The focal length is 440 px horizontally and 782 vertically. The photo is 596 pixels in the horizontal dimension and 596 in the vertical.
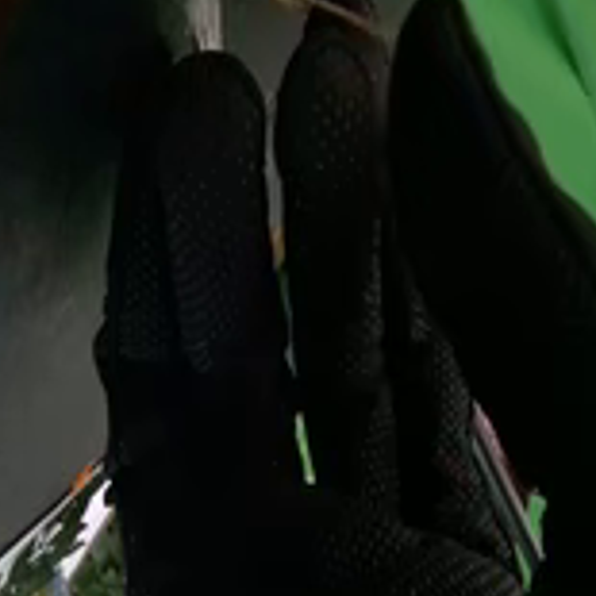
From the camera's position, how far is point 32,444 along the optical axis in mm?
171

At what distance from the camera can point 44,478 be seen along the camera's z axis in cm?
20.3

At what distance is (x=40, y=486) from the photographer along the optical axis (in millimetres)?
206

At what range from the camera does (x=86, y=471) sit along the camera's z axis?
248 mm

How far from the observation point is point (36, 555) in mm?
256
